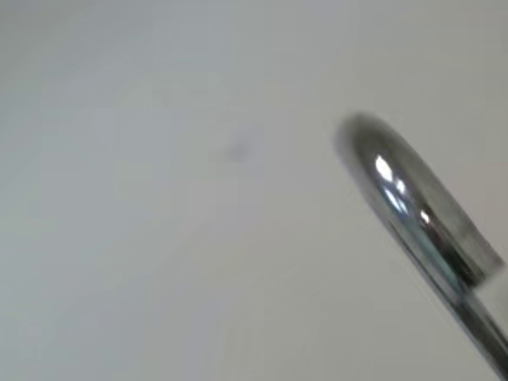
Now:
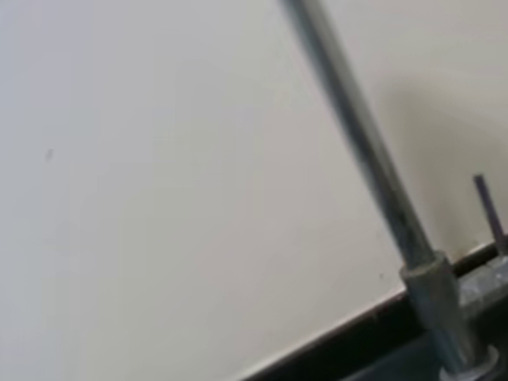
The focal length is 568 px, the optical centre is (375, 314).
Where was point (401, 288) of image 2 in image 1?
out of view
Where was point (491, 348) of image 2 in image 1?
out of view
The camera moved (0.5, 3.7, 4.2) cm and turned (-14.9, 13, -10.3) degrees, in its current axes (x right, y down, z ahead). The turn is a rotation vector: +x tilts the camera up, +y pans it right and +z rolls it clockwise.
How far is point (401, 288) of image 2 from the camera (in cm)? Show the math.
Match in image 1: out of view, so can't triangulate
Depth by eye ≈ 44.1 cm
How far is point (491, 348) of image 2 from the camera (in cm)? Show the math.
Match in image 1: out of view, so can't triangulate
Depth by eye ≈ 36.9 cm
